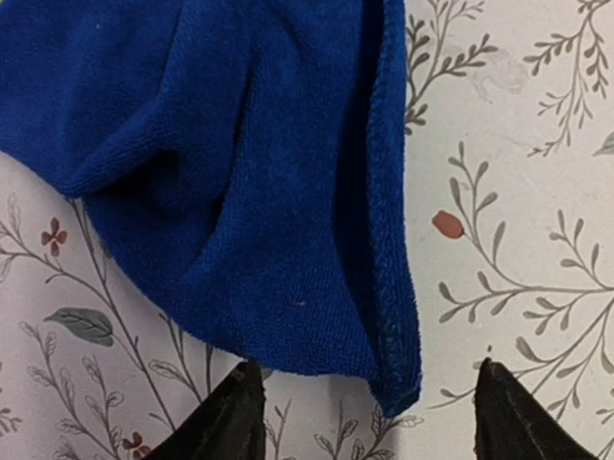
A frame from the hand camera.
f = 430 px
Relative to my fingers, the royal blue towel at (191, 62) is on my left.
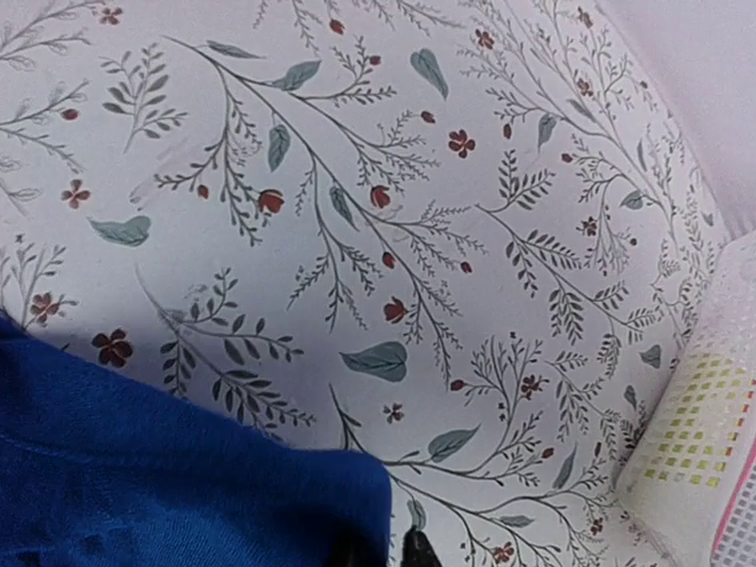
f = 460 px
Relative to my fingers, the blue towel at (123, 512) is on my left.
